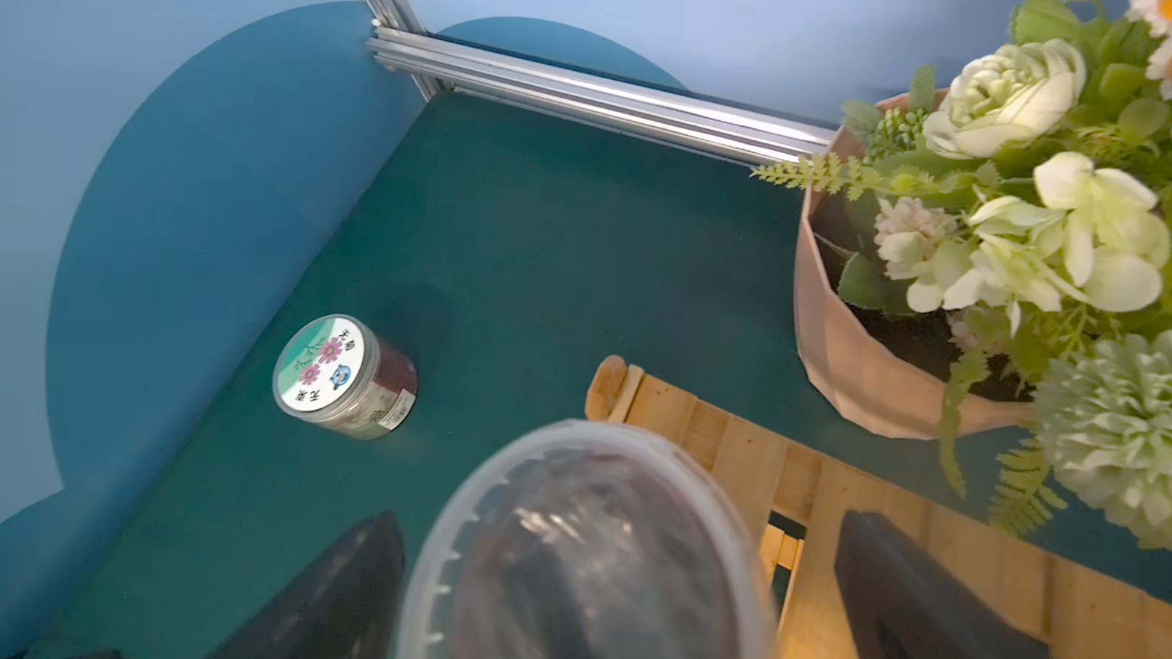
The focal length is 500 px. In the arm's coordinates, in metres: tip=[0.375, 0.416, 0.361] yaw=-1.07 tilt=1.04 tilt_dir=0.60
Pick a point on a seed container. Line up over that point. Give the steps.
Seed container: pixel (585, 589)
Going straight down, the gripper lands at: (616, 550)
Error right in the image ≈ -0.006 m
Error up in the image ≈ -0.006 m
Image right, in the arm's axes = (cos(yaw), sin(yaw)) = (cos(-1.07), sin(-1.07)) = (0.480, -0.877)
Image up, in the arm's axes = (-sin(yaw), cos(yaw)) = (0.877, 0.480)
Move = error right × image right + error up × image up = -0.006 × (0.480, -0.877) + (-0.006) × (0.877, 0.480) = (-0.008, 0.002) m
Goal = tip + move = (0.375, 0.416) + (-0.008, 0.002) = (0.367, 0.418) m
Distance to move = √((-0.008)² + 0.002²) = 0.008 m
Lined up before moving (within 0.02 m)? 0.008 < 0.02, so yes
